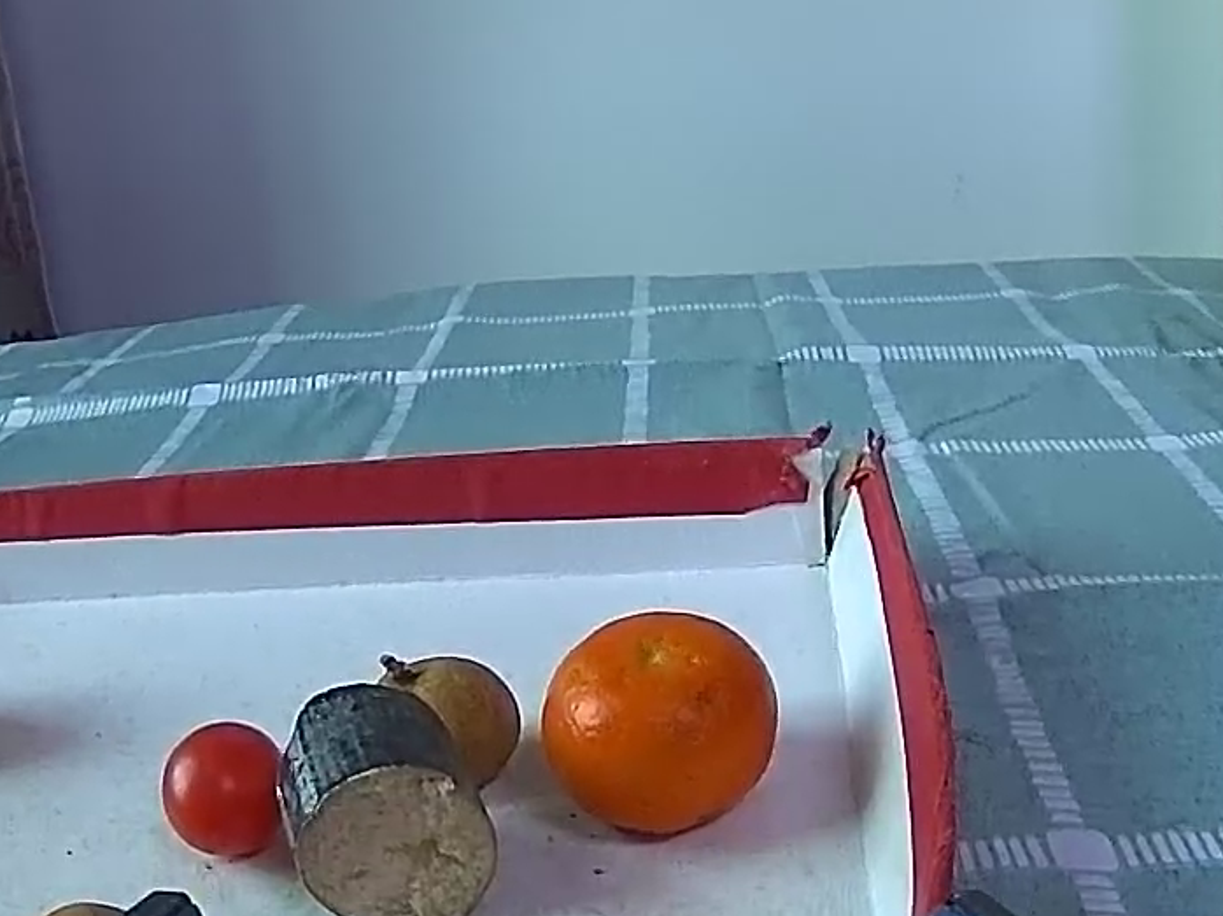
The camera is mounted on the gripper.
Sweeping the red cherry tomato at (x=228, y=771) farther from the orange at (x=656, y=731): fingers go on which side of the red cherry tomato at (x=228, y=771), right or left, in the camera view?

right

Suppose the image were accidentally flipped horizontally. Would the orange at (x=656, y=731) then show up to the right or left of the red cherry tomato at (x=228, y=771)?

left

